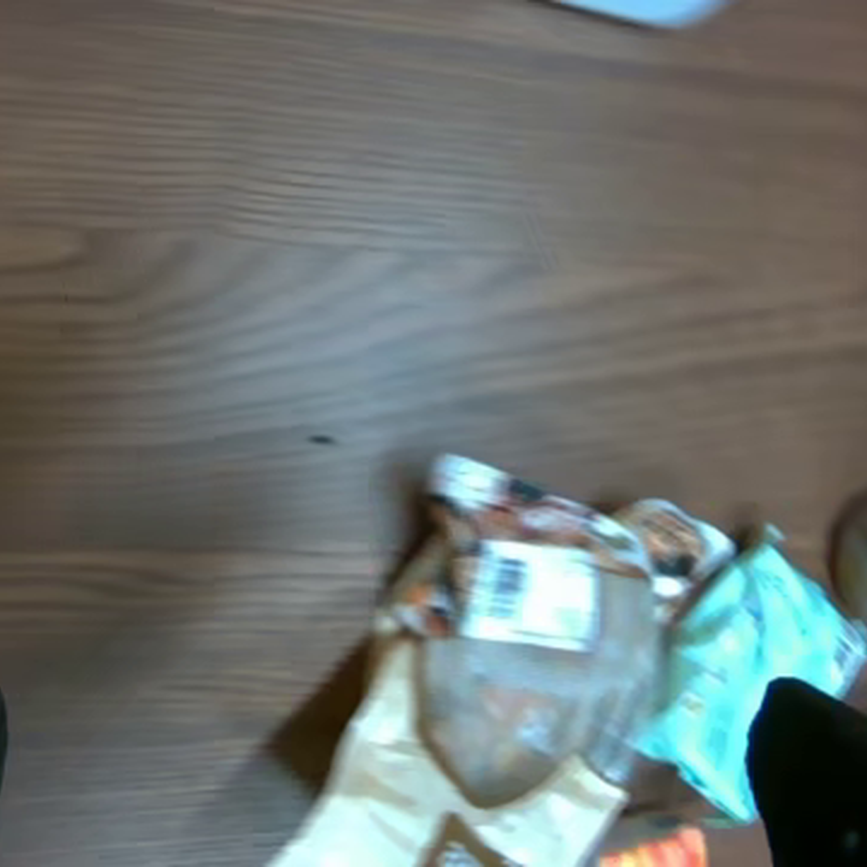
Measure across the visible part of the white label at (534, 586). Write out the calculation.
True size: about 3.7 cm
Opposite edges: (527, 642), (540, 547)
Size in pixels = sqrt((540 - 527)^2 + (642 - 547)^2) = 96 px
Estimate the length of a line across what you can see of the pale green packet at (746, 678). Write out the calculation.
True size: about 10.3 cm
Opposite edges: (680, 773), (813, 584)
Size in pixels = sqrt((813 - 680)^2 + (773 - 584)^2) = 231 px
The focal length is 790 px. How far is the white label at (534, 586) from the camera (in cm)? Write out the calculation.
Depth = focal length * true size / size in pixels = 790 * 3.7 / 96 = 30.4 cm
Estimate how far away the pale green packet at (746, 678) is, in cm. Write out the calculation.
Depth = focal length * true size / size in pixels = 790 * 10.3 / 231 = 35.2 cm
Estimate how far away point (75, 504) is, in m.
0.304
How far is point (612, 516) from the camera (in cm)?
32.6
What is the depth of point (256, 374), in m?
0.316
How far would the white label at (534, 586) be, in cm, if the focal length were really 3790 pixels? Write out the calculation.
Depth = focal length * true size / size in pixels = 3790 * 3.7 / 96 = 146.1 cm
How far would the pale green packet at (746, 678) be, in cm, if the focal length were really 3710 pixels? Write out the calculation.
Depth = focal length * true size / size in pixels = 3710 * 10.3 / 231 = 165.4 cm
